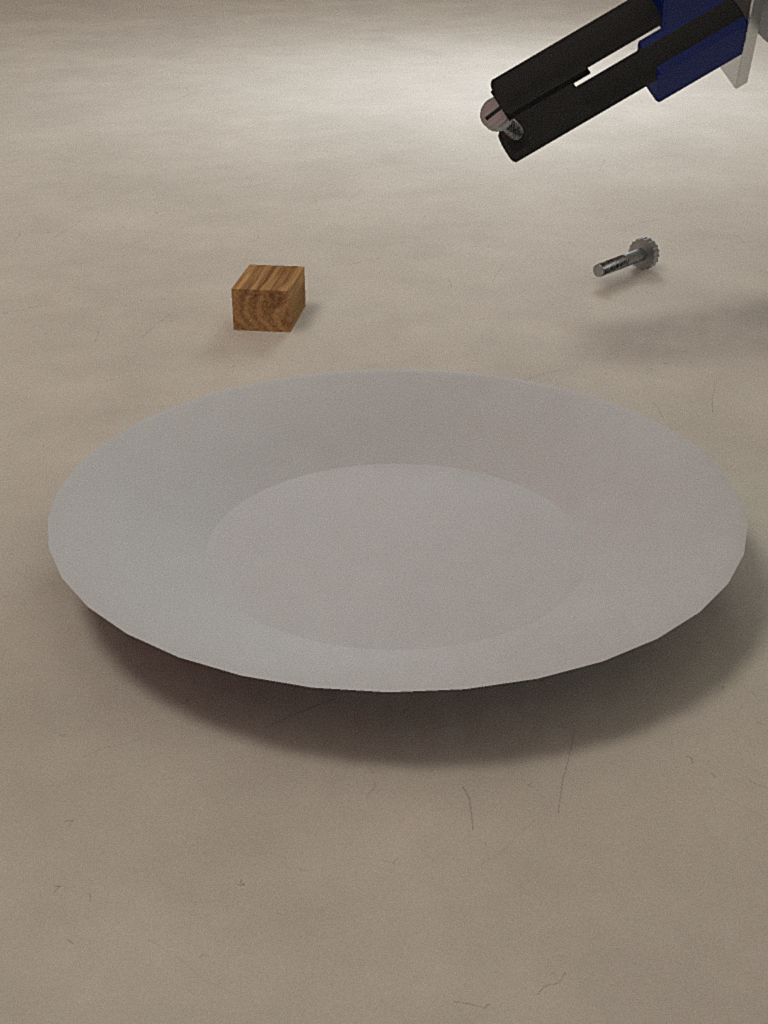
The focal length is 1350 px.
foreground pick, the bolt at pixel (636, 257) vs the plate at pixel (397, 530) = The plate
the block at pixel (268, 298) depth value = 0.543 metres
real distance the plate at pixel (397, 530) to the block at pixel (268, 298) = 0.187 metres
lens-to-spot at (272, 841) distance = 0.277 metres
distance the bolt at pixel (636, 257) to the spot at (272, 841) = 0.404 metres
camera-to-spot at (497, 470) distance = 0.421 metres
